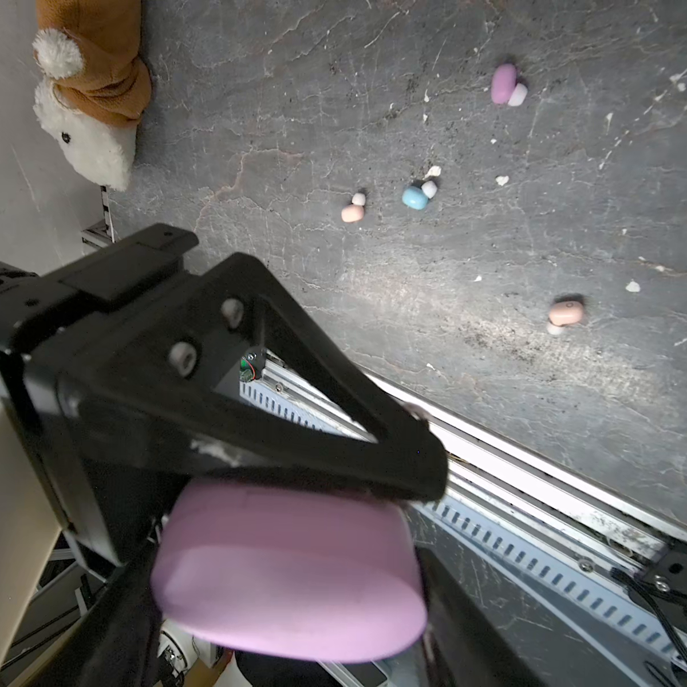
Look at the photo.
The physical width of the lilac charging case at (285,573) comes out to 3.7 cm.
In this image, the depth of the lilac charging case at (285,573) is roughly 7.4 cm.
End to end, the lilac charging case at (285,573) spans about 5.3 cm.
